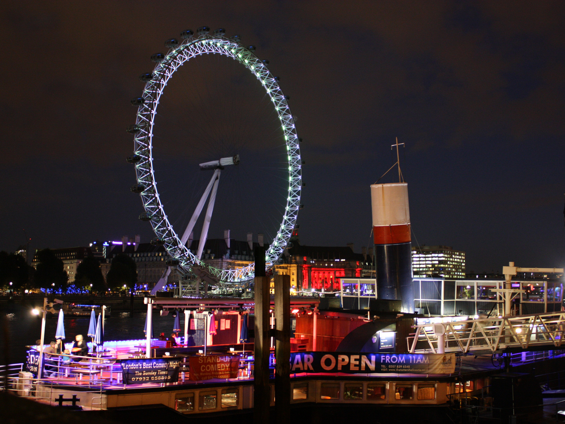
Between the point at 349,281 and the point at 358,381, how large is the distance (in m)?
10.9

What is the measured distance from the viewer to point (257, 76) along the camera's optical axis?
4586cm

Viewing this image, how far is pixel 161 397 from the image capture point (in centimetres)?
1325

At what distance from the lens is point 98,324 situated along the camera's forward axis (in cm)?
1922

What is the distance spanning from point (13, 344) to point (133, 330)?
44.7 ft

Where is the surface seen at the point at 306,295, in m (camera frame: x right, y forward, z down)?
(3.00, 66.27, 10.30)

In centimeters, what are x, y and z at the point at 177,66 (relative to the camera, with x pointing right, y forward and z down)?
(-821, 4196, -1141)

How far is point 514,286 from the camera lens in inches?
898

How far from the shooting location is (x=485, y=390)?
50.8 feet

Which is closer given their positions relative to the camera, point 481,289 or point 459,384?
point 459,384

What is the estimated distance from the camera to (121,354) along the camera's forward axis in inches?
699

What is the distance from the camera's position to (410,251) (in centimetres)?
2003

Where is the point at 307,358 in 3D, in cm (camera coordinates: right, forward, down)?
(69, 1458, 399)

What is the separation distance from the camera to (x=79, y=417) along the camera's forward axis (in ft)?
6.14

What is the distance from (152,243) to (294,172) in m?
15.0

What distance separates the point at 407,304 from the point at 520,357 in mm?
4219

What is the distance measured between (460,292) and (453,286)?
15.6 inches

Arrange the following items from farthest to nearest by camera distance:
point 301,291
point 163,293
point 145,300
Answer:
point 301,291 > point 163,293 > point 145,300

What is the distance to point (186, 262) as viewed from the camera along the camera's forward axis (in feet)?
178

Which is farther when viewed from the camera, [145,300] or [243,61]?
[243,61]

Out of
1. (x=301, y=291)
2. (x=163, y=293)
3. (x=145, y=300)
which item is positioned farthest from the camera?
(x=301, y=291)

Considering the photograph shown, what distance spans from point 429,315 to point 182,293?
49.3 meters
